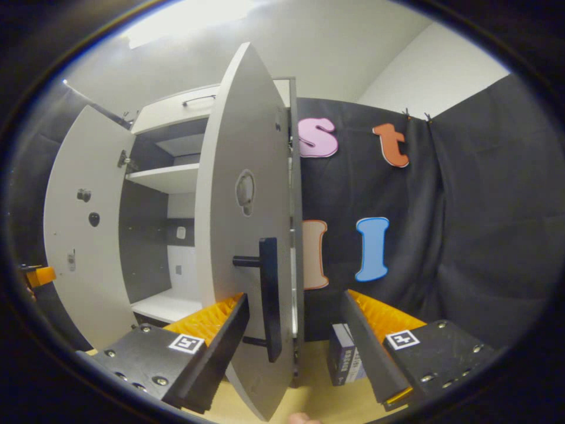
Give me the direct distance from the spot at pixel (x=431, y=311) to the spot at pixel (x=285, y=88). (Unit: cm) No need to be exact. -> ~130cm
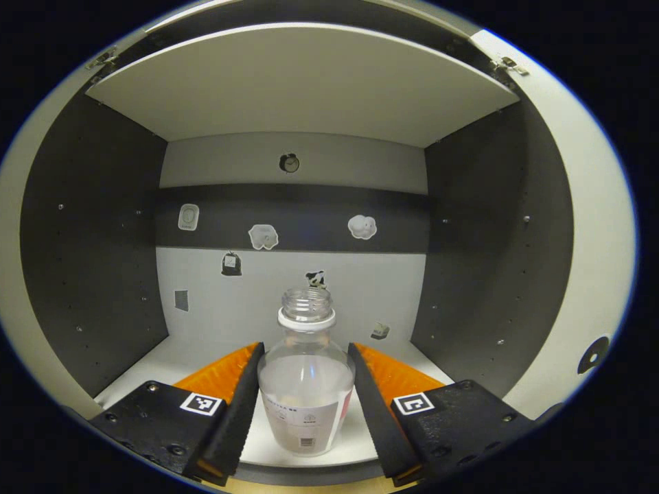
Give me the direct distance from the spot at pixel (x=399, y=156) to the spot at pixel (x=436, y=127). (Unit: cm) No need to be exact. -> ~10cm
